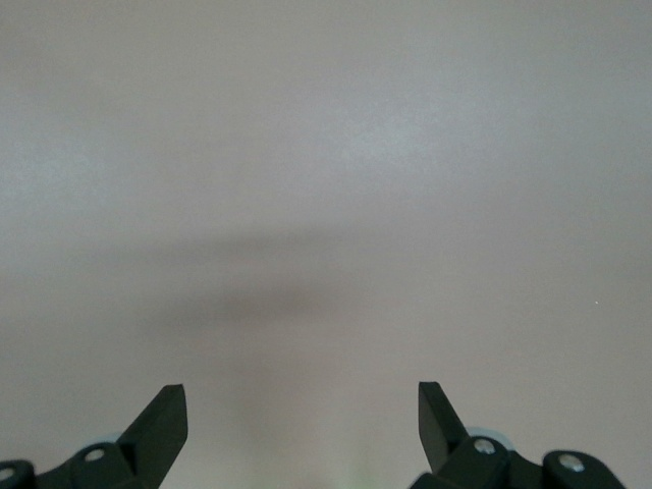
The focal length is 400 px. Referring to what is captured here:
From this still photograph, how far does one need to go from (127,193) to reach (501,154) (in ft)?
1.814

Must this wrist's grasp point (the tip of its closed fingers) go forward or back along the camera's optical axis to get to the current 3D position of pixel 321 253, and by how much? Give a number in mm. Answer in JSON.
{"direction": "forward", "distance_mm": 433}

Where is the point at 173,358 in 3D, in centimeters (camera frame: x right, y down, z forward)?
(-24.9, 18.0, 63.2)

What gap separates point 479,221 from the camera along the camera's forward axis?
584 millimetres

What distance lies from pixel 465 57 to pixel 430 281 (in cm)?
32.3

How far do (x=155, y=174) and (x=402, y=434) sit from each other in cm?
56.8

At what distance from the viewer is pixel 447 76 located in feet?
1.800

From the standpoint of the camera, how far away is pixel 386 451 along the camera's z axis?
0.656m

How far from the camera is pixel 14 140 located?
1.886ft

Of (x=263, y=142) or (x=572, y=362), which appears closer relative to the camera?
(x=263, y=142)

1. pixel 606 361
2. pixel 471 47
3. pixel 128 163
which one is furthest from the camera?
pixel 606 361

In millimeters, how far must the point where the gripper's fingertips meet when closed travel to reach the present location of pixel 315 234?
435

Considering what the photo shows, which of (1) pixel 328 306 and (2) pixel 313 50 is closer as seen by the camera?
(2) pixel 313 50

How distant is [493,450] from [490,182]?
0.531 m

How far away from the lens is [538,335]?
614 mm

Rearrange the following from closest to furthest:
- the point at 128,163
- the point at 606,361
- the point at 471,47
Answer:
the point at 471,47
the point at 128,163
the point at 606,361

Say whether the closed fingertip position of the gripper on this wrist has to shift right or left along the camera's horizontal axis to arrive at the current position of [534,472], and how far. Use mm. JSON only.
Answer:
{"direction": "right", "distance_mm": 64}

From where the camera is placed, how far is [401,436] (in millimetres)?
650

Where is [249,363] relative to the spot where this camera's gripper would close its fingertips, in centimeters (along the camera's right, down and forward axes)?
(-11.7, 12.8, 46.7)

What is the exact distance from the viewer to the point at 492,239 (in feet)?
1.930

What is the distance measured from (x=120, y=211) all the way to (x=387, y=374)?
1.589ft

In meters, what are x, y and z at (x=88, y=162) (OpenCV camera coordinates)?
(-0.356, -0.124, 0.579)

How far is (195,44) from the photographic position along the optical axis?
1.795 ft

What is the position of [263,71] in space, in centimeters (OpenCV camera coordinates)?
(-9.2, -24.5, 55.2)

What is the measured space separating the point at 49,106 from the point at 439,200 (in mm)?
584

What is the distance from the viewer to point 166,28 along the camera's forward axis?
1.784 feet
